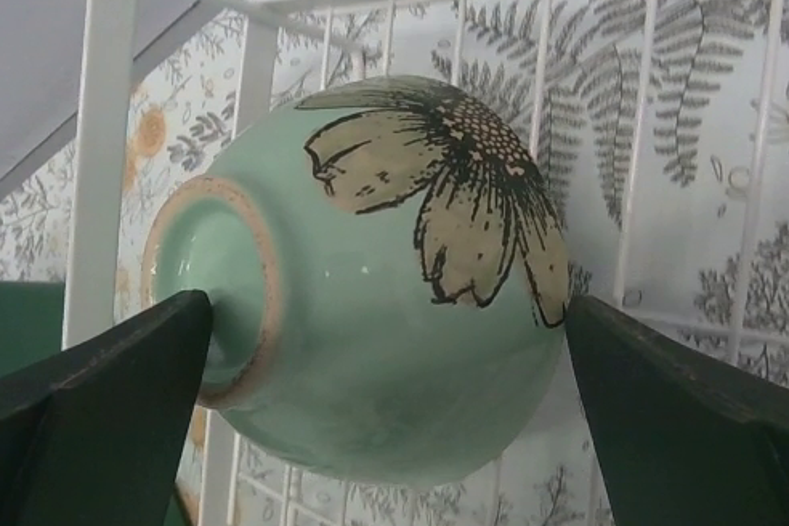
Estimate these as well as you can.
the pale green bowl width (cm) = 9.0
distance from camera to the pale green bowl (cm) = 12.1
